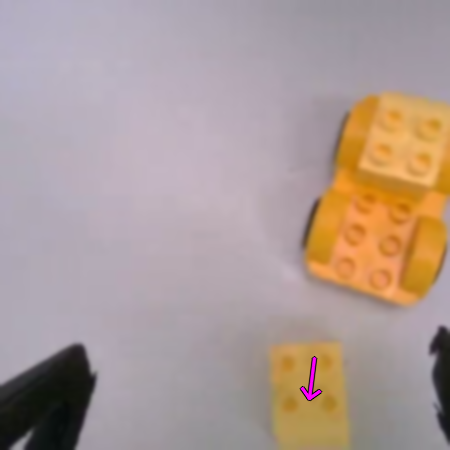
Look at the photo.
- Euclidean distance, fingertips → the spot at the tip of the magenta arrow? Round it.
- about 0.07 m
